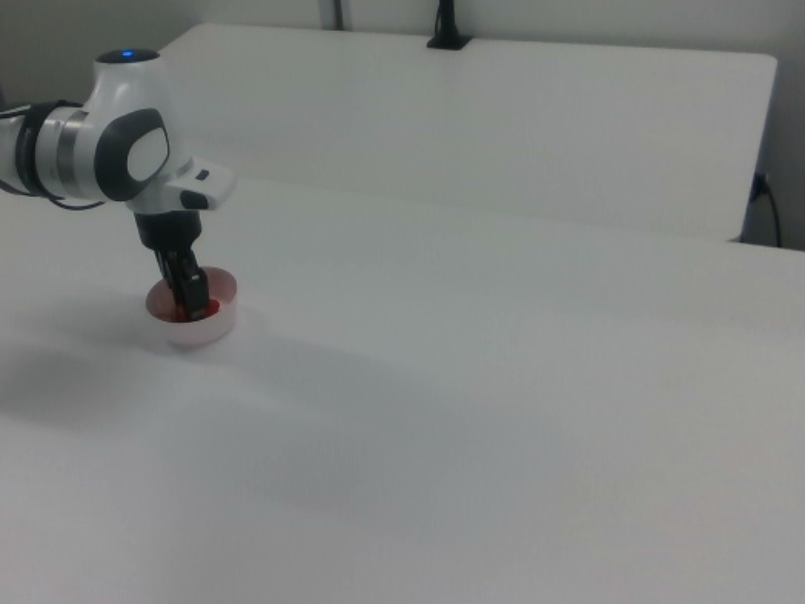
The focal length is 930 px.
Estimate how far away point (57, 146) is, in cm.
93.9
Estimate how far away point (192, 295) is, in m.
1.101
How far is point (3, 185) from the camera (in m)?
0.990
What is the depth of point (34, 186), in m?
0.975
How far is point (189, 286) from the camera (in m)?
1.087
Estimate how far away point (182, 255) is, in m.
1.099
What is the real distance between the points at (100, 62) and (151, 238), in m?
0.216
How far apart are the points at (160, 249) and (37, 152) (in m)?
0.202
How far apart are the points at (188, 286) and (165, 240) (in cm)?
6.0
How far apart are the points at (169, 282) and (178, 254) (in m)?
0.091
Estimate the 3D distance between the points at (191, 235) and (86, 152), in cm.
20.8
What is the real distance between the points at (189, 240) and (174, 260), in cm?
3.2
